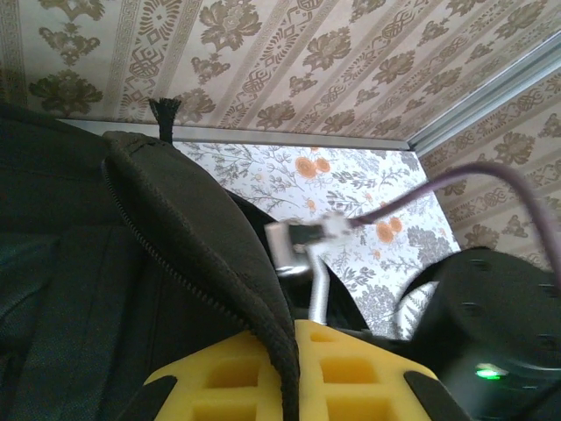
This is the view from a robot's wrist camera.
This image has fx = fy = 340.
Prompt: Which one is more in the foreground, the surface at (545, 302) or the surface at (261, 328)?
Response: The surface at (261, 328)

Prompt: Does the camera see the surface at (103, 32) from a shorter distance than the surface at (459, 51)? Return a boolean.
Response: True

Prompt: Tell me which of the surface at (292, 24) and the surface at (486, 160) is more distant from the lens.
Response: The surface at (486, 160)

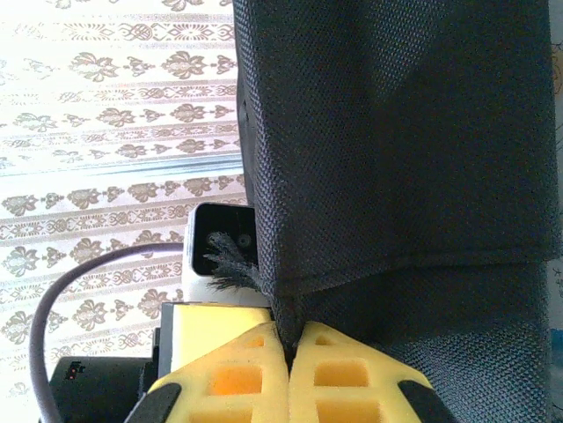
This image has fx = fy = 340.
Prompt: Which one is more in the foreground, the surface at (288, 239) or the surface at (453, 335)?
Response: The surface at (288, 239)

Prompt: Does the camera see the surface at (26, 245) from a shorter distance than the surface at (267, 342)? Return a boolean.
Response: False

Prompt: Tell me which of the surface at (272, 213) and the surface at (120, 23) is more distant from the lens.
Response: The surface at (120, 23)

